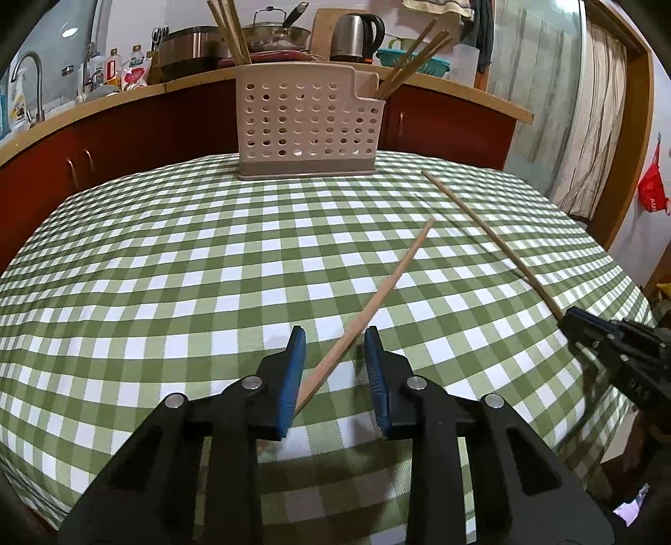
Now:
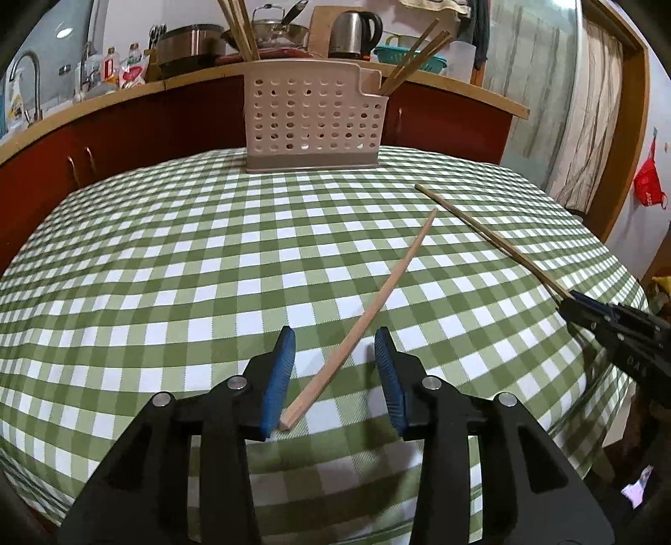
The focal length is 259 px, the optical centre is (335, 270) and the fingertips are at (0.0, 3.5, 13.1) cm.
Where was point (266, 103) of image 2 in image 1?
[258, 108]
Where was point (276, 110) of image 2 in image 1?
[269, 115]
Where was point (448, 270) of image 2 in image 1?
[440, 287]
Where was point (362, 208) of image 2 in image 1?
[354, 218]
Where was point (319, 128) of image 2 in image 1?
[313, 133]
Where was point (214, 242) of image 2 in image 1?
[198, 254]
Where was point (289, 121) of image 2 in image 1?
[282, 126]
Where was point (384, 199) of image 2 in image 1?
[377, 208]
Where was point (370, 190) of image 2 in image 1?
[363, 198]
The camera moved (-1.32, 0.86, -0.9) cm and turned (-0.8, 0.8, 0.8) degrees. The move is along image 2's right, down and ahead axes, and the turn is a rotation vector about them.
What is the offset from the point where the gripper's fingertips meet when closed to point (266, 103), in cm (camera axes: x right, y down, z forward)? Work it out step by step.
Same point in image 1: (258, 108)
Lens distortion: too large to triangulate
Estimated depth ≈ 24.7 cm
Right of the camera ≈ -8.1 cm
Down from the camera ≈ -19.4 cm
Offset = (right, down, depth) − fingertips = (-8.1, -19.4, 24.7) − (0.0, 3.5, 13.1) = (-8.1, -22.9, 11.6) cm
If I closed now, would that point be between the fingertips? no
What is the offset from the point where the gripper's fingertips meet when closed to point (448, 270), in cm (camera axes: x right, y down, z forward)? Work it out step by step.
Same point in image 1: (440, 287)
Lens distortion: too large to triangulate
Estimated depth ≈ 18.3 cm
Right of the camera ≈ 8.5 cm
Down from the camera ≈ 0.0 cm
Offset = (right, down, depth) − fingertips = (8.5, 0.0, 18.3) − (0.0, 3.5, 13.1) = (8.5, -3.5, 5.2) cm
If I closed now, would that point be between the fingertips? no
